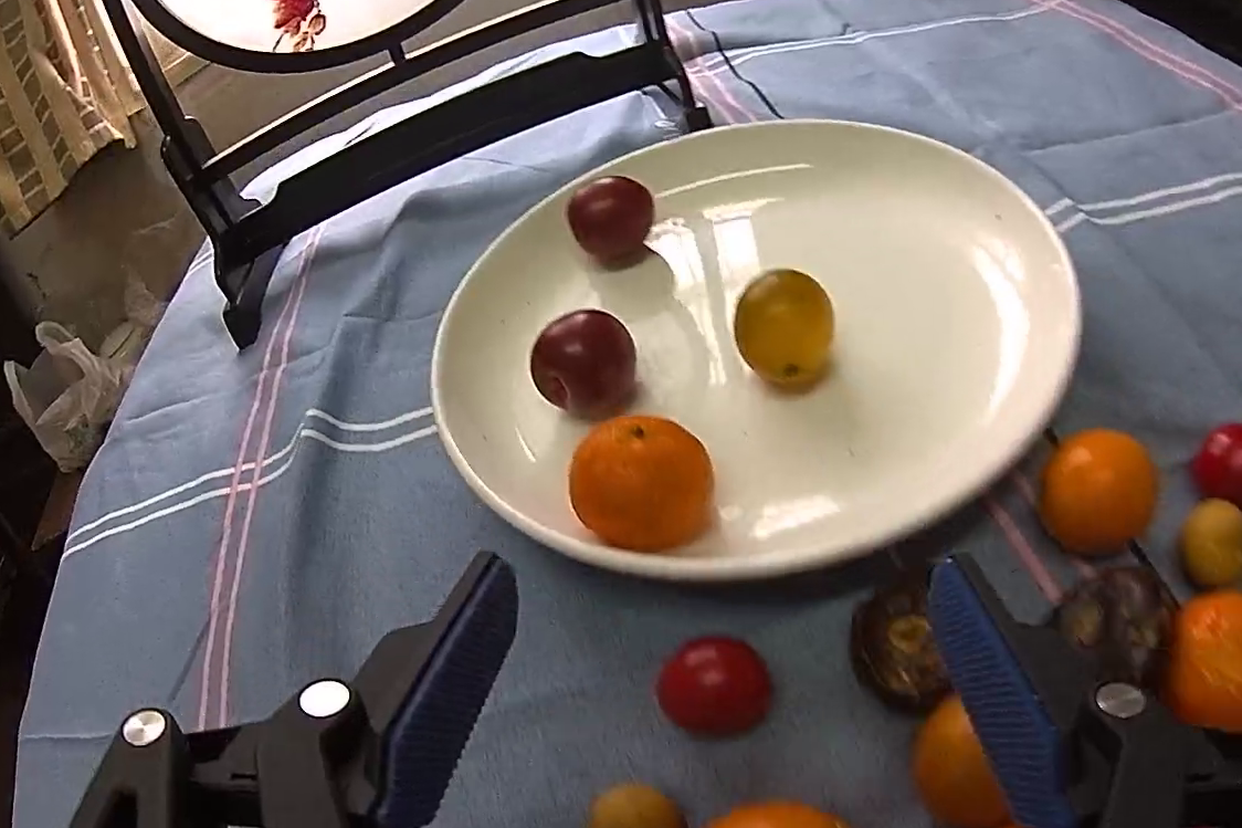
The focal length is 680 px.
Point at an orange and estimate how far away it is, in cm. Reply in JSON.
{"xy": [642, 473], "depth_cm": 19.1}
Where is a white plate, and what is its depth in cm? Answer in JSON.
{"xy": [949, 279], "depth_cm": 27.4}
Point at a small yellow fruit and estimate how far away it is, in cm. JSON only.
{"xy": [1213, 538], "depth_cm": 15.9}
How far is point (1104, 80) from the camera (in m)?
0.397
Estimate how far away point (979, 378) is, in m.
0.234
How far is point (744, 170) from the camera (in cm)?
34.0
